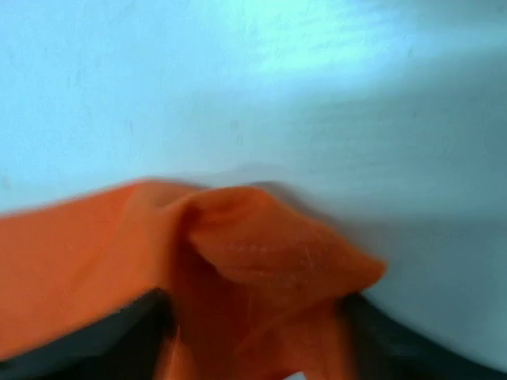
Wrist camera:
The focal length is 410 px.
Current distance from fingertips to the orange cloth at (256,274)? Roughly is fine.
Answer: 16 mm
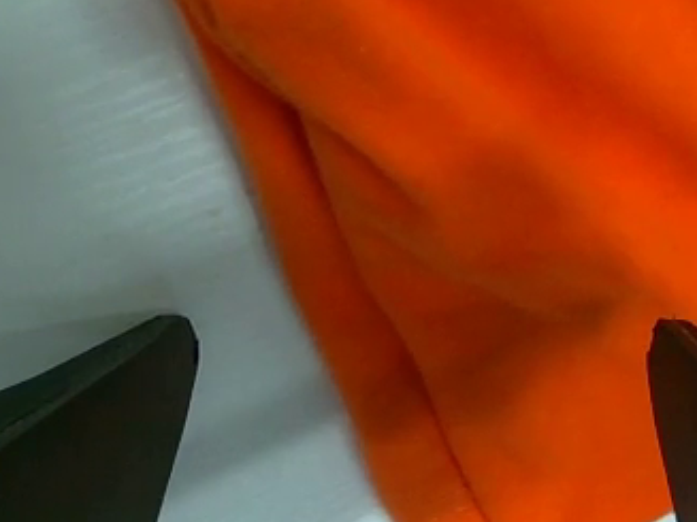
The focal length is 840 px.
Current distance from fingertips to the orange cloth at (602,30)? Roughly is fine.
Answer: 61 mm
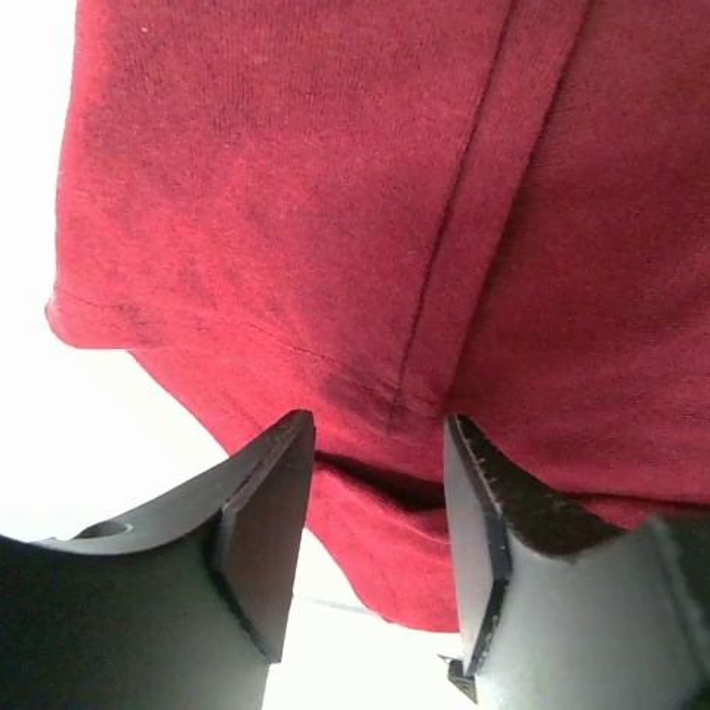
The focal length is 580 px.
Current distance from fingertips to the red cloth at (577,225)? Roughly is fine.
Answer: 77 mm
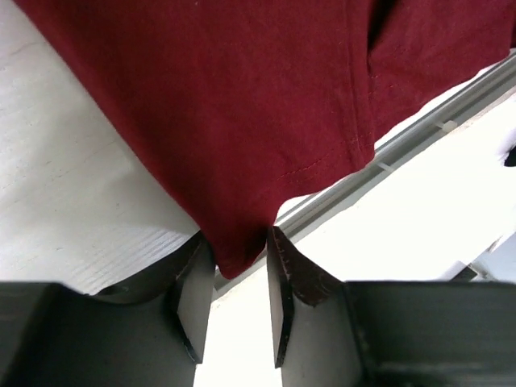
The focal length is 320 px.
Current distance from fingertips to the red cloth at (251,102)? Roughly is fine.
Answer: 62 mm
